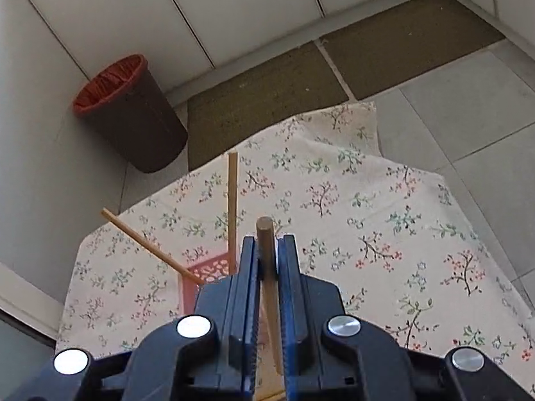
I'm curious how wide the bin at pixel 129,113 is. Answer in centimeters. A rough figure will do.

Approximately 22 cm

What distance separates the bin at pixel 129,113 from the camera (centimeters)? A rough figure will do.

Approximately 105 cm

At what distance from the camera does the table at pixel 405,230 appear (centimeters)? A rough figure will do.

Approximately 44 cm

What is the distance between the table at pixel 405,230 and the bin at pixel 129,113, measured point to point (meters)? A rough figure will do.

Approximately 0.84 m

